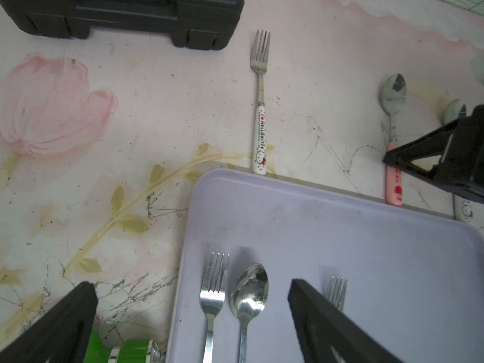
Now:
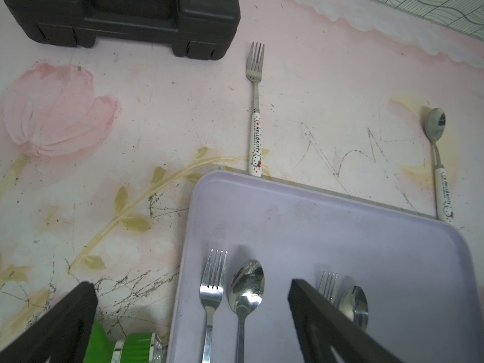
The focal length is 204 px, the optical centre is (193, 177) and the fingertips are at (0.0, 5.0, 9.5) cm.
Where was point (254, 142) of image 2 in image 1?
[258, 137]
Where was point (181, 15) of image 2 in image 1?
[180, 1]
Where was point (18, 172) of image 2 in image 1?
[10, 171]
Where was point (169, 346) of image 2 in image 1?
[168, 353]
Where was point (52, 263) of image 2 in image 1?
[46, 266]
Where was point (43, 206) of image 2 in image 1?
[37, 207]
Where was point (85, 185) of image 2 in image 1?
[79, 185]
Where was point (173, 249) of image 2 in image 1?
[171, 251]
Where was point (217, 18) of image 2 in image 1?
[219, 4]
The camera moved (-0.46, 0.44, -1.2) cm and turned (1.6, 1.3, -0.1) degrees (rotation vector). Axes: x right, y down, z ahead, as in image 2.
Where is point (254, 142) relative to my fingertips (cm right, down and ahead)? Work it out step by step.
Match in image 1: (258, 137)
Lens distortion: small
Without the rotation = (258, 137) rotated by (-1.6, -1.3, 0.1) degrees = (253, 143)
Shift in x = 253 - 254 = -1 px, too small to triangulate
Depth by eye ≈ 24.9 cm
Right of the camera ≈ 7.5 cm
Down from the camera ≈ -4.0 cm
From the fingertips = (right, down, depth) - fingertips = (7.5, -4.0, 24.9) - (0.0, 5.0, 9.5) = (7.5, -9.0, 15.4) cm
Is that point where the fingertips would close? no
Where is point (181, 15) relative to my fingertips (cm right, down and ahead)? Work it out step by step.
Match in image 1: (180, 1)
Lens distortion: small
Without the rotation = (180, 1) rotated by (-1.6, -1.3, 0.1) degrees = (176, 10)
Shift in x = 176 - 181 = -5 px, too small to triangulate
Depth by eye ≈ 21.2 cm
Right of the camera ≈ -1.2 cm
Down from the camera ≈ -15.7 cm
From the fingertips = (right, down, depth) - fingertips = (-1.2, -15.7, 21.2) - (0.0, 5.0, 9.5) = (-1.2, -20.7, 11.7) cm
Is that point where the fingertips would close? no
